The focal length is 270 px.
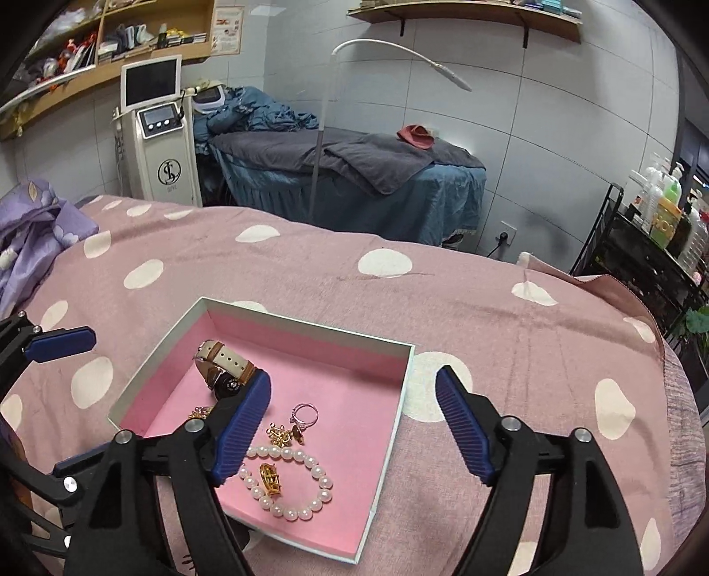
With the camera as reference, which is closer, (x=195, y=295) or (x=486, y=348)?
(x=486, y=348)

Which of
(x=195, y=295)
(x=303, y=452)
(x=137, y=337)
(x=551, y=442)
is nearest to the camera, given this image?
(x=551, y=442)

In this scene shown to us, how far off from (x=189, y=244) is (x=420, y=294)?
1.147ft

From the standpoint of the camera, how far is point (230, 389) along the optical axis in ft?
0.651

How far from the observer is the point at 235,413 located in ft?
0.260

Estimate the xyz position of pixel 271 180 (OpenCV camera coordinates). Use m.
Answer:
(-0.343, -0.493, 1.021)

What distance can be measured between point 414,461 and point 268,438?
109 mm

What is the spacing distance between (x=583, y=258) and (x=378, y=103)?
1.330 m

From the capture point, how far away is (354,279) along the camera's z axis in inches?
12.55

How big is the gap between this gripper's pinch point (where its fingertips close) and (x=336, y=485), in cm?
9.4

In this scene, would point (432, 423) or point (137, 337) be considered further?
point (137, 337)

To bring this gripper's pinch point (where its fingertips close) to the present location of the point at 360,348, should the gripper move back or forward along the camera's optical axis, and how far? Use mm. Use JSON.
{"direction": "forward", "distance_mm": 76}

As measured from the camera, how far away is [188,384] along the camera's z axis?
0.680 ft

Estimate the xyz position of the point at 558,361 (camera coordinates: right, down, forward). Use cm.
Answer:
(20.4, 6.3, 21.0)

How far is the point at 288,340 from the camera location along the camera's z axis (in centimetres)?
22.7

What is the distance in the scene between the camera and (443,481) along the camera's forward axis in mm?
149

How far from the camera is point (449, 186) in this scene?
74.0 centimetres

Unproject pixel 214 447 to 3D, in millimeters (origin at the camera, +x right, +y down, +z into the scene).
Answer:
(-42, 44, 64)

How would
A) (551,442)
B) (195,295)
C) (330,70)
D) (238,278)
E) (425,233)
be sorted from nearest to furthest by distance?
(551,442) < (195,295) < (238,278) < (425,233) < (330,70)

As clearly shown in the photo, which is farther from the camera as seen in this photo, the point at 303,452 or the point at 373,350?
the point at 373,350

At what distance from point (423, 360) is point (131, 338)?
312mm

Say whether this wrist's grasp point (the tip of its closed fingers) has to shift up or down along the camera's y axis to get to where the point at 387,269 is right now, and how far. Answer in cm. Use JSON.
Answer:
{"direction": "up", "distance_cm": 7.2}

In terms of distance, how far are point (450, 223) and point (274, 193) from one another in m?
0.724

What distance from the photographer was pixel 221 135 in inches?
53.66

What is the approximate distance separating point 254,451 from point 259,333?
0.345ft

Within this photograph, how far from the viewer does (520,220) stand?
1.031m

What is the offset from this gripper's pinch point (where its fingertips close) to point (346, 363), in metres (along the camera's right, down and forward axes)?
(-0.008, 0.018, 0.094)
